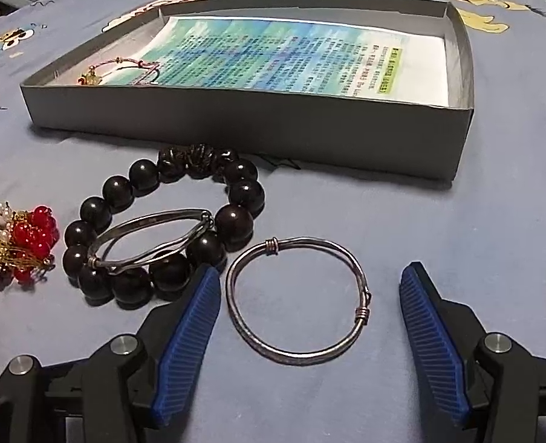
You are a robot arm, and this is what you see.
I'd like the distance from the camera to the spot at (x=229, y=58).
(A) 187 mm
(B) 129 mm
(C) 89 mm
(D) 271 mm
(D)

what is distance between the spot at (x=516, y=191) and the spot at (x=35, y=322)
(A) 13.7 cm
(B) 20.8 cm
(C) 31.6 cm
(B)

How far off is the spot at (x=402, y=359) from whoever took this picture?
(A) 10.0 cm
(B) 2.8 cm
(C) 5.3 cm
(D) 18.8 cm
(A)

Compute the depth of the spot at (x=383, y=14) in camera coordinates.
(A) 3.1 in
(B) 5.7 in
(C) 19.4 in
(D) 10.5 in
(D)

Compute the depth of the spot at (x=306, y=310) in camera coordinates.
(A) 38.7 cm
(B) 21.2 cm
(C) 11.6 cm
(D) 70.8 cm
(C)

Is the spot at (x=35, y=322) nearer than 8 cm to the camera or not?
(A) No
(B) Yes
(A)

